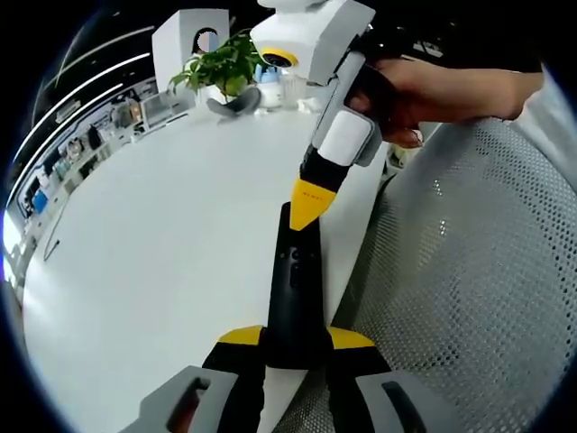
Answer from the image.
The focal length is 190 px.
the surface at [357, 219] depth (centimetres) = 19.3
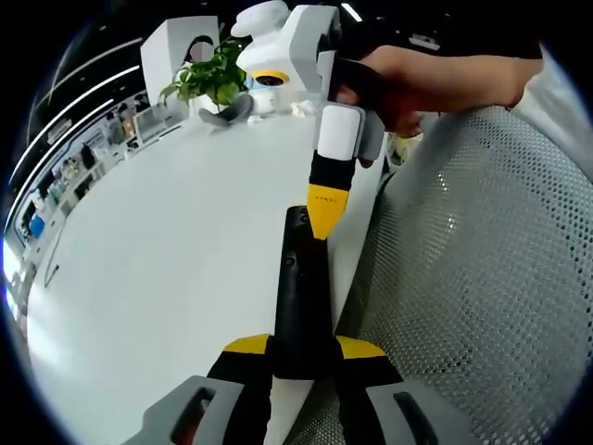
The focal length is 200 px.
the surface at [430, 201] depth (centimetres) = 13.8
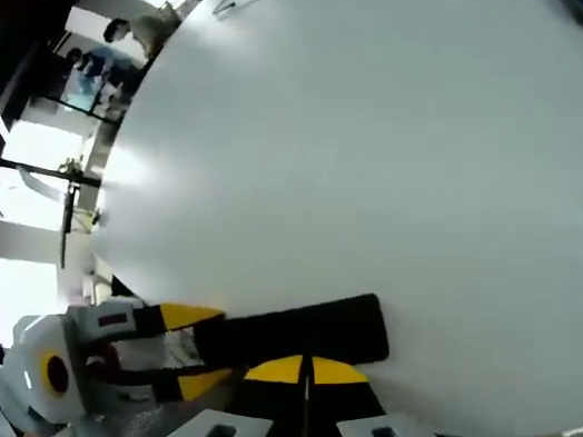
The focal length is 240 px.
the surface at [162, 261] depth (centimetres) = 24.6
